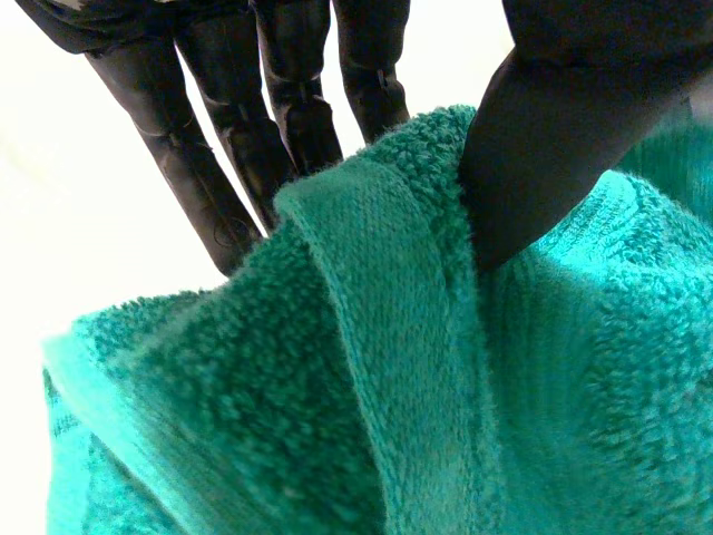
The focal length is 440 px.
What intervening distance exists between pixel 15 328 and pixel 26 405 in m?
0.097

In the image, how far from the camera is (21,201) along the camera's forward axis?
0.532 meters

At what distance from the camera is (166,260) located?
638 millimetres

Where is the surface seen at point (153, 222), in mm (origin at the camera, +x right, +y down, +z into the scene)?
(-293, -70, 625)

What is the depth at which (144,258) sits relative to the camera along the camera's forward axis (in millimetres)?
619

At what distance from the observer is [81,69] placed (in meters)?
0.570

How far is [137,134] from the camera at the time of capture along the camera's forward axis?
612mm

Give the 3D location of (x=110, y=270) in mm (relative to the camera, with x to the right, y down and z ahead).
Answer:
(-337, -1, 593)

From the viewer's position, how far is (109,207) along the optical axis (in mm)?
591

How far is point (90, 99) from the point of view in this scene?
57.6cm

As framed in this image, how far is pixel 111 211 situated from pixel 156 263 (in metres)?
0.091

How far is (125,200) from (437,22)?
787 mm

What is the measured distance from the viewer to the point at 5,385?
0.524 metres

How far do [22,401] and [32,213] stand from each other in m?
0.233
